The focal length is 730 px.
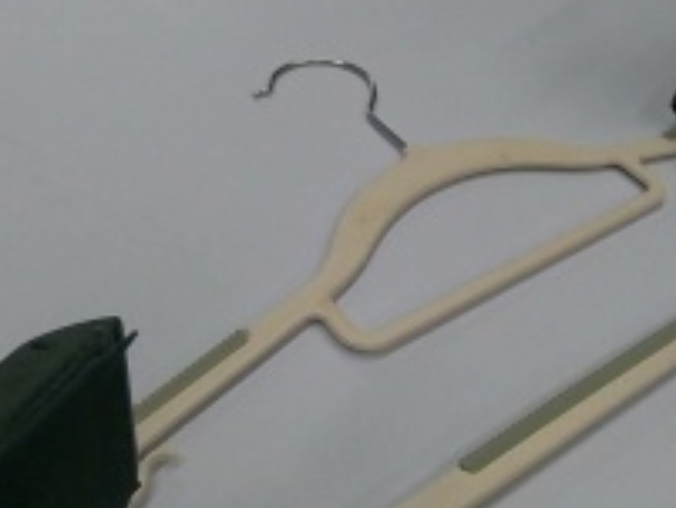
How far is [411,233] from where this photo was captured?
0.870 feet

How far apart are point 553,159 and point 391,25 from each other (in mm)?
120

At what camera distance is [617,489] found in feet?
0.646

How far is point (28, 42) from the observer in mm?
338

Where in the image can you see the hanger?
(465, 223)

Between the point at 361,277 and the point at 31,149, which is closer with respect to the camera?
the point at 361,277

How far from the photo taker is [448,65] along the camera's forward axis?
346 mm

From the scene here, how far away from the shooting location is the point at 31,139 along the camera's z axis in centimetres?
29.0

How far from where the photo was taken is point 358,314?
238mm

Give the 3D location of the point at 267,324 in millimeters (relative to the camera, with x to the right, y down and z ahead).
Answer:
(-22, 22, 230)

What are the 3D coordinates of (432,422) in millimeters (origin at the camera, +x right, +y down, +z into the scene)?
(28, 49, 210)

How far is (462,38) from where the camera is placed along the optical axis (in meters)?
0.364

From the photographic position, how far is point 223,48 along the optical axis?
1.130 feet

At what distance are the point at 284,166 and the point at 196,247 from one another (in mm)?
53

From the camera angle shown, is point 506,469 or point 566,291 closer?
point 506,469

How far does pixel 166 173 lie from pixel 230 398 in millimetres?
105

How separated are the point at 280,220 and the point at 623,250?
0.126 m

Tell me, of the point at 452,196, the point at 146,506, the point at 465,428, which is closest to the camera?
the point at 146,506
